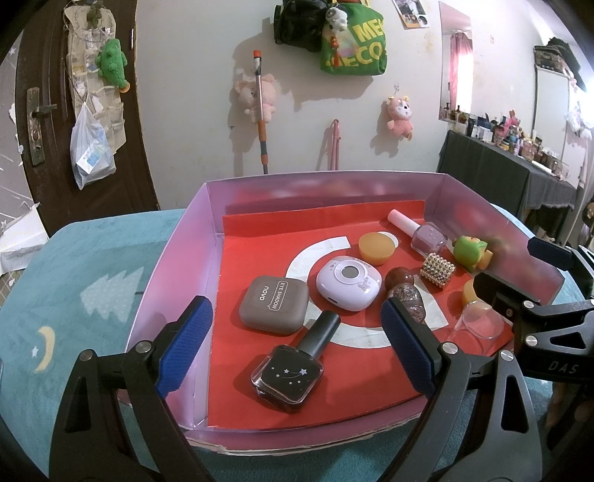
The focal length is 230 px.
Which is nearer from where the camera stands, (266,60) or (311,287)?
(311,287)

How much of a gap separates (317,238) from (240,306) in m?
0.121

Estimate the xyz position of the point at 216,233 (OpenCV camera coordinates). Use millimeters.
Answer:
(-89, -3, 250)

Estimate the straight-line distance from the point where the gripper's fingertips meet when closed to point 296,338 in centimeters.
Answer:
4.7

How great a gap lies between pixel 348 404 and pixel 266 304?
0.091m

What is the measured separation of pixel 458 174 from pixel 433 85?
1.843 ft

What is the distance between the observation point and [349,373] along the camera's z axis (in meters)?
0.130

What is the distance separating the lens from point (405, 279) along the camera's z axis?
170 mm

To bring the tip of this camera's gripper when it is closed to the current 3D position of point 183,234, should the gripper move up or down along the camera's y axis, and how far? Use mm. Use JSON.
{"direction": "up", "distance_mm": 36}

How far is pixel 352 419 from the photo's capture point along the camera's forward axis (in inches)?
4.01

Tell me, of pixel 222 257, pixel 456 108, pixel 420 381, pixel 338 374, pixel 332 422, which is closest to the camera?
pixel 420 381

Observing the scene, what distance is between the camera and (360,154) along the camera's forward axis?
1198 mm

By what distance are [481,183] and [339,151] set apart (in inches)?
32.61

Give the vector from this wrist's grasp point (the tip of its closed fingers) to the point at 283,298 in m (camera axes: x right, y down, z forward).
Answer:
(-0.008, 0.011, 0.035)

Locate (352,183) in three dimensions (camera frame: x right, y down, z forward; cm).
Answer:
(6.6, -6.1, 25.2)

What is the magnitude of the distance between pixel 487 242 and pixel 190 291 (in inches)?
12.15

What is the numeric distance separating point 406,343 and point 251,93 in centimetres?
109.9

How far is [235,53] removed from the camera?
2.702ft

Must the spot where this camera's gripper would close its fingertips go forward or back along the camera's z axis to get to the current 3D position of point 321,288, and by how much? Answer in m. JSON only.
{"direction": "forward", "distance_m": 0.048}

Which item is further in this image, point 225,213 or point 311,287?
point 225,213

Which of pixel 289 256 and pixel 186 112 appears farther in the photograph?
pixel 186 112

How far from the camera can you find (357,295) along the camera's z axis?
16.3 centimetres

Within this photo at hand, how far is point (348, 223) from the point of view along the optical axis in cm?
26.6

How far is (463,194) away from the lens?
0.758 ft

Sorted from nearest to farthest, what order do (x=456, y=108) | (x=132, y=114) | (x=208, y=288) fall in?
1. (x=208, y=288)
2. (x=132, y=114)
3. (x=456, y=108)

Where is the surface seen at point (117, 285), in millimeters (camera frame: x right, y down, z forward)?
(-195, 54, 192)

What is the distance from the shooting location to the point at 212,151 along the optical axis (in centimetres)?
111.2
